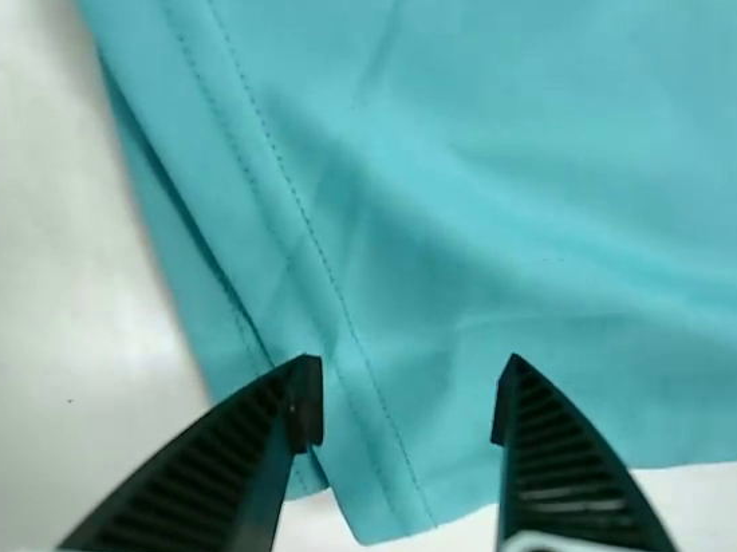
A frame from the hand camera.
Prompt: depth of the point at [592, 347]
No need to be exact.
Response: 6 inches.

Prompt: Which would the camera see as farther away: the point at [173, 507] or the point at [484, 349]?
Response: The point at [484, 349].

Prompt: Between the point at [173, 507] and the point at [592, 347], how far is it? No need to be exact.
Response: 4 inches.

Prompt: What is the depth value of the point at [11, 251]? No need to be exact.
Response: 5 inches.

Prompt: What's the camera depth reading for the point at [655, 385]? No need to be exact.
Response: 6 inches.

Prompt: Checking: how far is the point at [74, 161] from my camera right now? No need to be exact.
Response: 5 inches.

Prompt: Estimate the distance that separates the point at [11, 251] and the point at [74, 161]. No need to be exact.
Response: 1 inch.

